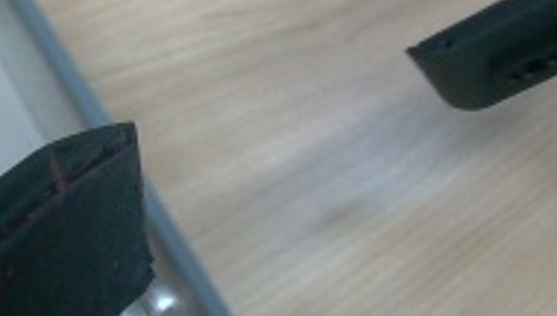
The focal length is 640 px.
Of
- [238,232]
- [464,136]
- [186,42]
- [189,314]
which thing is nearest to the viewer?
[189,314]

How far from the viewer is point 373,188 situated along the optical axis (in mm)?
272

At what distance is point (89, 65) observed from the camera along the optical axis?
30.1cm

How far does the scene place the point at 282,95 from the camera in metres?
0.297

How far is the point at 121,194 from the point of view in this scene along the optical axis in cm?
8.8

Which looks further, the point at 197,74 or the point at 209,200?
the point at 197,74

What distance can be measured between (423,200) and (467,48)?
13.4cm

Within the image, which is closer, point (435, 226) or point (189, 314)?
point (189, 314)

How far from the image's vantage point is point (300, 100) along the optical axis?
29.6cm

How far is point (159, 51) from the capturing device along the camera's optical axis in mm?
308

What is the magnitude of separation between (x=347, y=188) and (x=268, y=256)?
0.148ft

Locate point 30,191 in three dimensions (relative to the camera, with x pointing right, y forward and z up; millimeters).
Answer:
(-27, 76, -4)

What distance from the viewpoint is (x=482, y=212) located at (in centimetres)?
26.8

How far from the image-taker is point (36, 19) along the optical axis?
197 millimetres

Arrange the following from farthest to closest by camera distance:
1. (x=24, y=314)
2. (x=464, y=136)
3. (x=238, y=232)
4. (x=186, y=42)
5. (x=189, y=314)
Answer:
1. (x=186, y=42)
2. (x=464, y=136)
3. (x=238, y=232)
4. (x=189, y=314)
5. (x=24, y=314)

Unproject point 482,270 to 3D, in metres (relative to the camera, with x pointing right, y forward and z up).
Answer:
(0.084, 0.254, -0.047)

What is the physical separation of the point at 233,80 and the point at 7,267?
0.237m

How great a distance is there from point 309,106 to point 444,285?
0.332ft

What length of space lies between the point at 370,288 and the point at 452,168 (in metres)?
0.070

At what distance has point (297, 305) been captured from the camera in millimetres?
244

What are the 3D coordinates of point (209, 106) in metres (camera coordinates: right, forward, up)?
(-0.029, 0.292, 0.023)

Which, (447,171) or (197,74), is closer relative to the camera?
(447,171)
